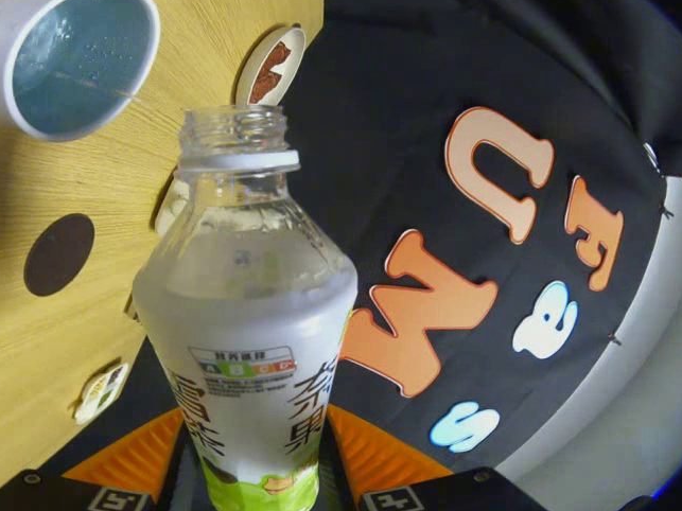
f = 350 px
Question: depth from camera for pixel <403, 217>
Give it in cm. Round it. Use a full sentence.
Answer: Pixel <403, 217> lies at roughly 75 cm from the camera.

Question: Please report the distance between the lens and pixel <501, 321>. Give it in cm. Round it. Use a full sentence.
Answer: The range from the camera to pixel <501, 321> is 81 cm.

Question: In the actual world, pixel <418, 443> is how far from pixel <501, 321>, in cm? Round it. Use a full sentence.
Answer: The straight-line distance between pixel <418, 443> and pixel <501, 321> is 44 cm.

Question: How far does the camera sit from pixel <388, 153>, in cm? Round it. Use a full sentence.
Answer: The camera sees pixel <388, 153> at a depth of 73 cm.

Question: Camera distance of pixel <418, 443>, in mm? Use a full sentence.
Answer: Pixel <418, 443> appears at a camera distance of 825 mm.

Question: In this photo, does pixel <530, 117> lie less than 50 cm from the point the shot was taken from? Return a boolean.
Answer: false

